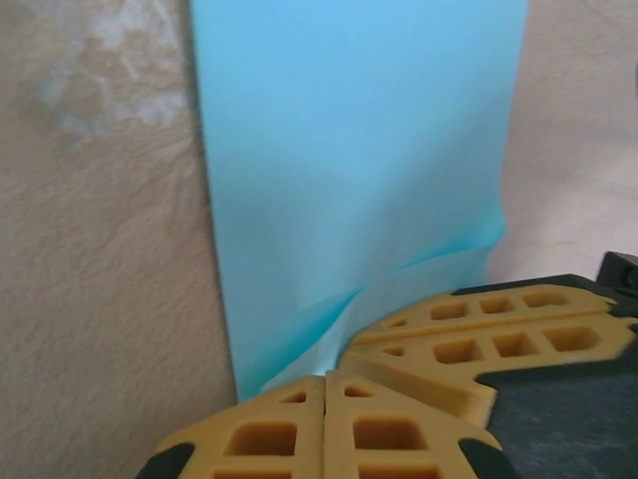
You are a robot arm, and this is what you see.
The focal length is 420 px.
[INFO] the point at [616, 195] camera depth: 23.2 cm.
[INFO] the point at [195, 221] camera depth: 7.0 cm.
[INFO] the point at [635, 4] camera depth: 16.0 cm.
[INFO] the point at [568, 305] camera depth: 10.3 cm.
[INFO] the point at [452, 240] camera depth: 12.8 cm.
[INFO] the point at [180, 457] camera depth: 6.0 cm.
